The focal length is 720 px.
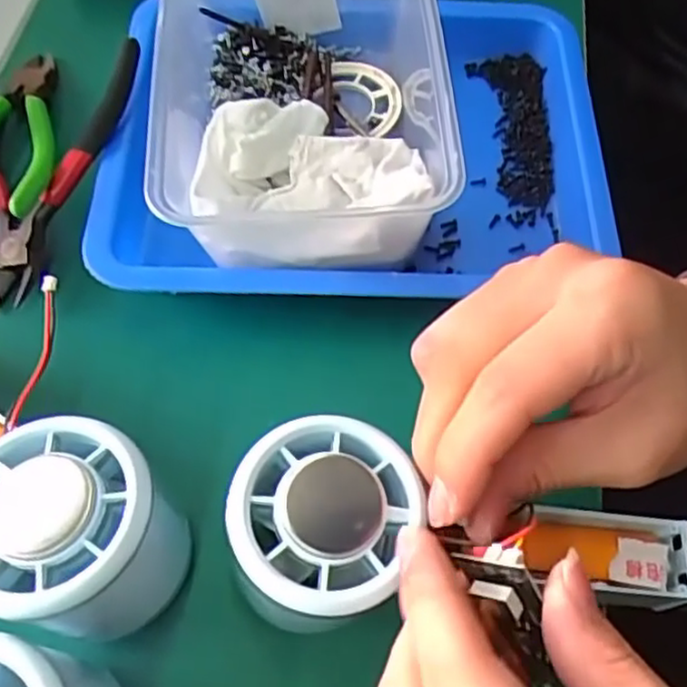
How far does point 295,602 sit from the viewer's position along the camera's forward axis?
198 millimetres

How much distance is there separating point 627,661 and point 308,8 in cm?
31.7

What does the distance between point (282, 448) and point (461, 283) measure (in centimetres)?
11.1

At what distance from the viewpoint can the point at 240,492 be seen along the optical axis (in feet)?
0.692

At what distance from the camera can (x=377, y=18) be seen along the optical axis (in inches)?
14.22

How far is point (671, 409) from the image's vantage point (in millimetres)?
206

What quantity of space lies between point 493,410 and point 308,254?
118 millimetres

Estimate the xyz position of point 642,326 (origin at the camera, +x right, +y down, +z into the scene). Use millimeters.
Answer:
(81, -5, 191)

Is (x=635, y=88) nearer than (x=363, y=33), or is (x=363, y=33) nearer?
(x=363, y=33)

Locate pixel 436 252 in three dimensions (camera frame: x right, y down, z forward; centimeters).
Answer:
(4.2, -4.1, 32.0)

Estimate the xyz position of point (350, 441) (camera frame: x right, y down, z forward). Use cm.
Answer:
(0.2, 3.0, 22.3)

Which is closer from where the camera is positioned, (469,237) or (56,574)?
(56,574)

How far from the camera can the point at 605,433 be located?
0.210 meters

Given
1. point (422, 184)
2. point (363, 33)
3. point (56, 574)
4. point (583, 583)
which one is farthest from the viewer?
point (363, 33)

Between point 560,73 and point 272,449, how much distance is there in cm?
25.5

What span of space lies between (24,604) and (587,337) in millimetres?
166

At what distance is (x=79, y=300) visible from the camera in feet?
1.005

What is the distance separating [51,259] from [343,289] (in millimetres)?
127

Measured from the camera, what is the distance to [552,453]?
212 millimetres

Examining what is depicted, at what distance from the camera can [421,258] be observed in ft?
1.043

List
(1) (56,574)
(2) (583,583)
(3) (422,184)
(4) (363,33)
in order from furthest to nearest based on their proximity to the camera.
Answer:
(4) (363,33), (3) (422,184), (1) (56,574), (2) (583,583)

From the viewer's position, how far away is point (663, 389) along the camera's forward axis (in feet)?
0.665

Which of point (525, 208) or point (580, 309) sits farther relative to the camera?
point (525, 208)
